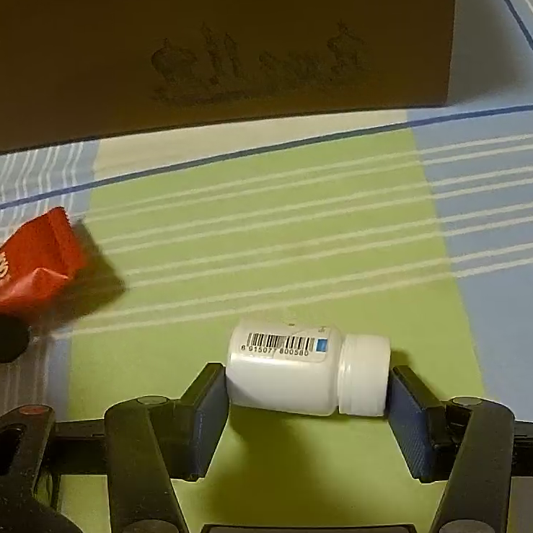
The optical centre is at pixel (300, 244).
In the camera's frame, with x right, y down, z forward, what is the (x, y, z) position of the small white bottle in centimetres? -> -0.7, 3.1, 13.7
